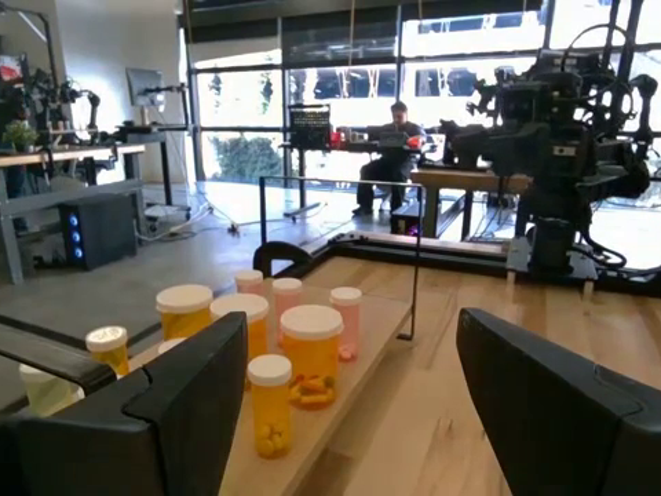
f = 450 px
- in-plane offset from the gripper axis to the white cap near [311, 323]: Left: 11 millimeters, down: 104 millimeters
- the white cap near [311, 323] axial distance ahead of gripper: 192 millimeters
